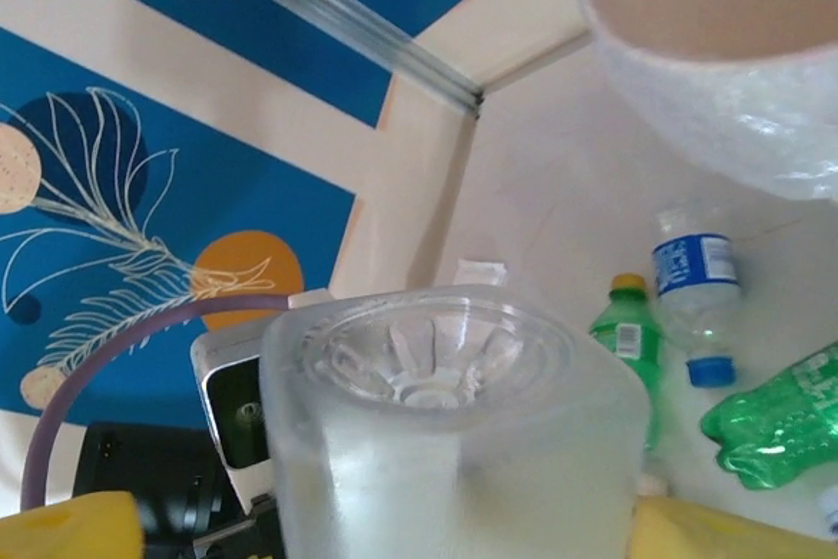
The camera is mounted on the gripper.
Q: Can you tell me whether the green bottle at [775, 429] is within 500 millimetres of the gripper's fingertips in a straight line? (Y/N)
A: Y
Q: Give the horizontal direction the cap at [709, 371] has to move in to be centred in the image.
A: Left
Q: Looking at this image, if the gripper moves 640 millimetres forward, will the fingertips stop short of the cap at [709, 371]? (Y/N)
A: N
